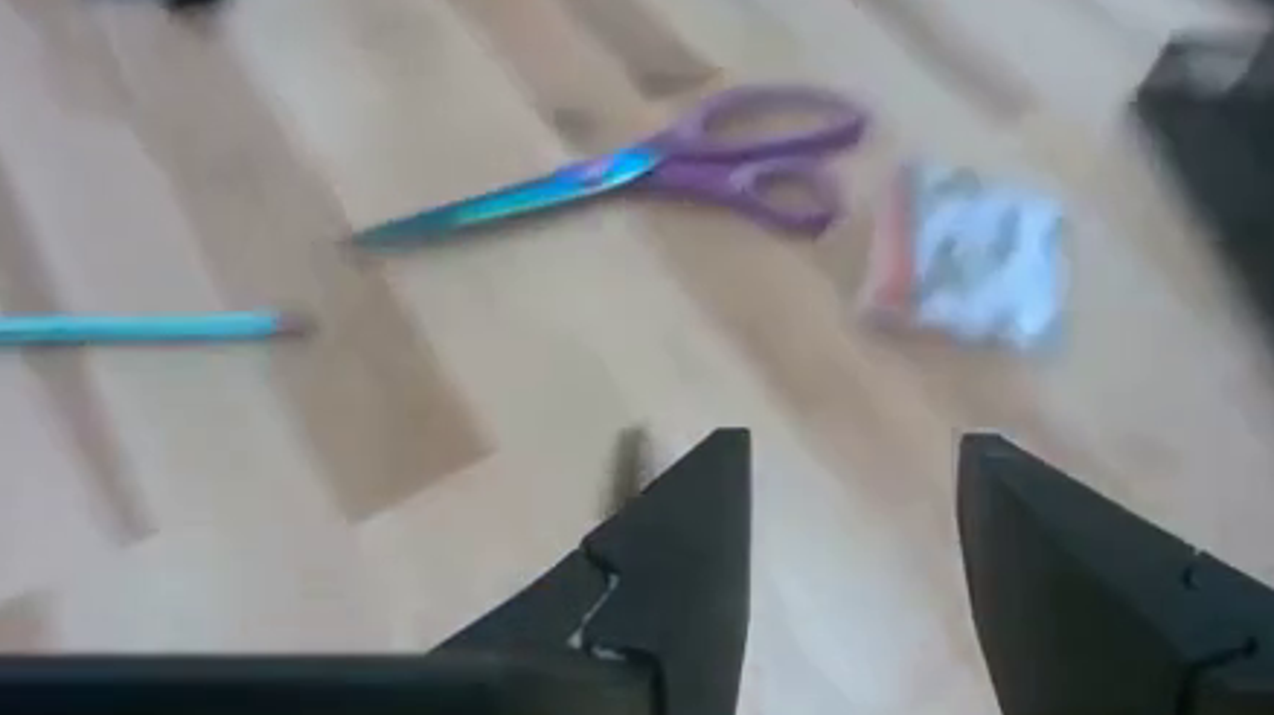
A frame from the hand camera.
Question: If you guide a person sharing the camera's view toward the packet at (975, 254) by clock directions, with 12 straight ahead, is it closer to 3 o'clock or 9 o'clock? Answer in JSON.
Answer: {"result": "3 o'clock"}

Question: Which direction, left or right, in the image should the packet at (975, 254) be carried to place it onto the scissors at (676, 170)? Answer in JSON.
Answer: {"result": "left"}

